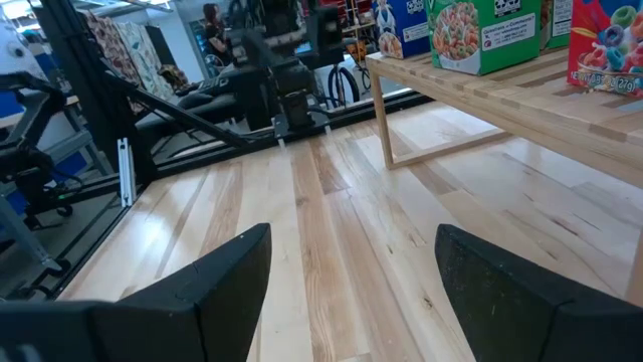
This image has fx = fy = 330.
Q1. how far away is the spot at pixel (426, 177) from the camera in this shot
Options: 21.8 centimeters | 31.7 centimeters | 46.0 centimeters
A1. 46.0 centimeters

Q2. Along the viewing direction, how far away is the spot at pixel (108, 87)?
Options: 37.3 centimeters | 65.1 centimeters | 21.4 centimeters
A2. 65.1 centimeters

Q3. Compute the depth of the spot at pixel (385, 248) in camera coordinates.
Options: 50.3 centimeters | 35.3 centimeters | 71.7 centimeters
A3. 35.3 centimeters

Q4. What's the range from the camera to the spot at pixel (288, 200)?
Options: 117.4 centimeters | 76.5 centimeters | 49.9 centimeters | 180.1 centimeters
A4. 49.9 centimeters

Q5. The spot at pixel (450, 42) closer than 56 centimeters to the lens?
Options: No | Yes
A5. Yes

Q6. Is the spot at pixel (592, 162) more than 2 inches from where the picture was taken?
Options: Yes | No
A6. Yes

